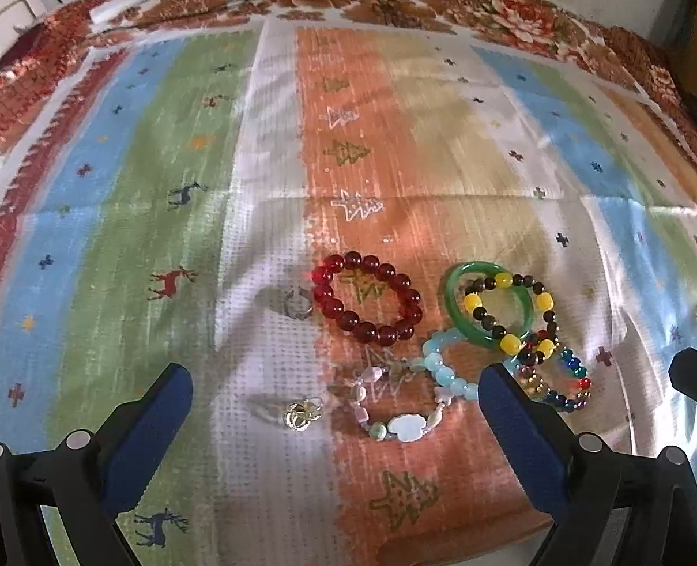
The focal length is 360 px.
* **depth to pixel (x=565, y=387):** 22 cm
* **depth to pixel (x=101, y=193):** 26 cm
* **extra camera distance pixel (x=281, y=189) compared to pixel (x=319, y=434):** 10 cm
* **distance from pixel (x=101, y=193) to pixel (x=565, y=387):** 42 cm
